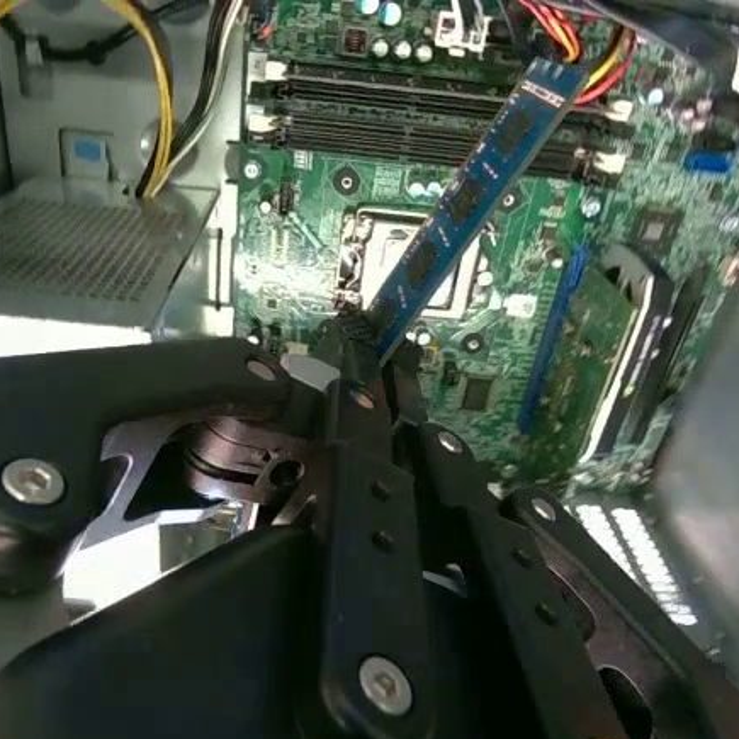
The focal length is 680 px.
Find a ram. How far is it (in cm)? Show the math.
Location: (471, 196)
Edges: (381, 338), (564, 64)
Apparent span = √((564 - 381)² + (338 - 64)²) = 329 px
Actual span ≈ 6.8 cm
Distance from the camera = focal length × actual span / apparent span = 680 × 6.8 / 329 = 14.1 cm
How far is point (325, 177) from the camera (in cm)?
30.5
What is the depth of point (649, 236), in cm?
31.5
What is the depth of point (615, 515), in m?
0.384
